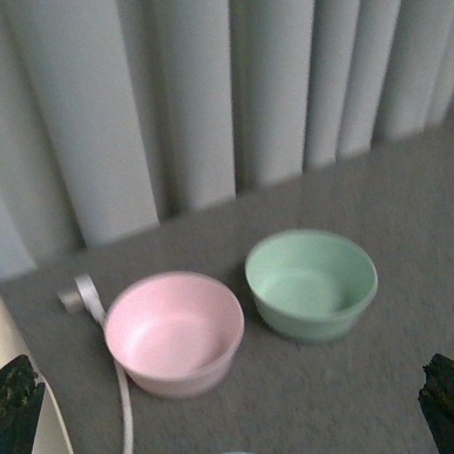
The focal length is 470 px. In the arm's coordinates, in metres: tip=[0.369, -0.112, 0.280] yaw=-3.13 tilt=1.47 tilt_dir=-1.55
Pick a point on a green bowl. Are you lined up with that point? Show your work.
Green bowl: at (311, 277)
Spot straight below the gripper: below the image
Error right in the image ~ 0.111 m
Error up in the image ~ 0.317 m
Image right, in the arm's axes = (cos(yaw), sin(yaw)) = (cos(-3.13), sin(-3.13)) = (-1.000, -0.012)
Image up, in the arm's axes = (-sin(yaw), cos(yaw)) = (0.012, -1.000)
Move = error right * image right + error up * image up = 0.111 * (-1.000, -0.012) + 0.317 * (0.012, -1.000) = (-0.107, -0.318) m
New position = tip + move = (0.369, -0.112) + (-0.107, -0.318) = (0.262, -0.430) m
Distance to move = sqrt((-0.107)**2 + (-0.318)**2) = 0.336 m
Lined up (within 0.02 m)? 0.336 >= 0.02, so no
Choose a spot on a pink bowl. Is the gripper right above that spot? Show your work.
Pink bowl: at (175, 326)
Spot straight below the gripper: below the image
Error right in the image ~ -0.031 m
Error up in the image ~ 0.259 m
Image right, in the arm's axes = (cos(yaw), sin(yaw)) = (cos(-3.13), sin(-3.13)) = (-1.000, -0.012)
Image up, in the arm's axes = (-sin(yaw), cos(yaw)) = (0.012, -1.000)
Move = error right * image right + error up * image up = -0.031 * (-1.000, -0.012) + 0.259 * (0.012, -1.000) = (0.034, -0.259) m
New position = tip + move = (0.369, -0.112) + (0.034, -0.259) = (0.403, -0.371) m
Distance to move = sqrt(0.034**2 + (-0.259)**2) = 0.261 m
Lined up (within 0.02 m)? 0.261 >= 0.02, so no
